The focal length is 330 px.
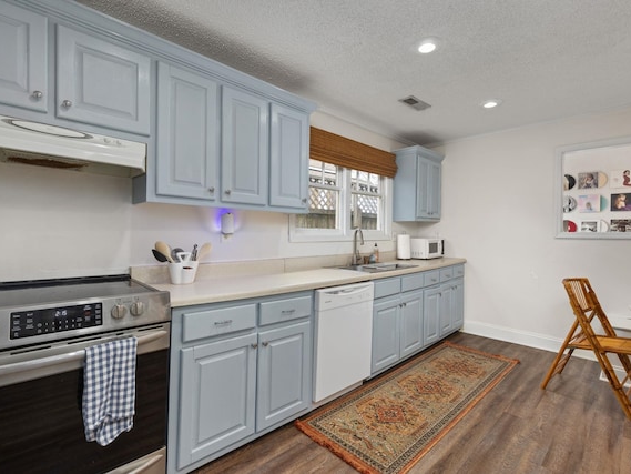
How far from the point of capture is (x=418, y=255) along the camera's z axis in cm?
407

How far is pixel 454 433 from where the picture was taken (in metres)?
2.09

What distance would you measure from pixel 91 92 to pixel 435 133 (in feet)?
11.8

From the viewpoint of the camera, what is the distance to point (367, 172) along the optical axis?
148 inches

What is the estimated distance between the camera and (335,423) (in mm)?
2195

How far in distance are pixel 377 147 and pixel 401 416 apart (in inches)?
112

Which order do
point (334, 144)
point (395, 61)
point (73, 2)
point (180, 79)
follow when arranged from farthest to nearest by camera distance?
point (334, 144) → point (395, 61) → point (180, 79) → point (73, 2)

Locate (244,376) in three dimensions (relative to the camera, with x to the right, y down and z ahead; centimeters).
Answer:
(-40, 79, 189)

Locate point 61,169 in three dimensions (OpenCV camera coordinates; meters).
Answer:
(-1.40, -0.38, 1.88)

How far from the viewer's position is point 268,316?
6.56 feet

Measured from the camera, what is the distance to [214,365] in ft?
5.79

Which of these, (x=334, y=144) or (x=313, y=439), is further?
(x=334, y=144)

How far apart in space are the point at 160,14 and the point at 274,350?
6.80 feet

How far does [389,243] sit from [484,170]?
1.47m

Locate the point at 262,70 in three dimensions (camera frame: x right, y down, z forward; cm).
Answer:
(-40, -128, 255)

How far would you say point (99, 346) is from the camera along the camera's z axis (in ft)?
4.53

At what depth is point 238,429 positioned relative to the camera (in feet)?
6.15

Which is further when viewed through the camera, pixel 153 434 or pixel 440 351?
pixel 440 351

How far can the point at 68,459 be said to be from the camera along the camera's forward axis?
1.36m

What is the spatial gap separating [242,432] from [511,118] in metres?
3.79

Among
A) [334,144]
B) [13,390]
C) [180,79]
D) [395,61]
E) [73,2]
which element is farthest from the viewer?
[334,144]

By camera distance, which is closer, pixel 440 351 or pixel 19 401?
pixel 19 401

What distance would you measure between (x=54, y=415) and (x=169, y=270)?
976 mm
